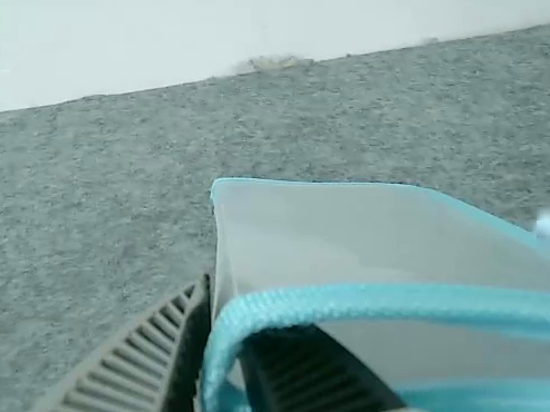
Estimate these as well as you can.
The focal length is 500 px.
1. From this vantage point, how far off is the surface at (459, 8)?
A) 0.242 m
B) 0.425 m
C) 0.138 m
B)
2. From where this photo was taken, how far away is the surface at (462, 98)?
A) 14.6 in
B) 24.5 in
A)
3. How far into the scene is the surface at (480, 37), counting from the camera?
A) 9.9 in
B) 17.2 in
B)
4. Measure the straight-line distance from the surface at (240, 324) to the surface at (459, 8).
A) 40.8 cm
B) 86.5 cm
A)
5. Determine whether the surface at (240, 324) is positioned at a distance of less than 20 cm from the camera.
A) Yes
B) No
A)
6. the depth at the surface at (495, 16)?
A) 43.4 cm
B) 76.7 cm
A)
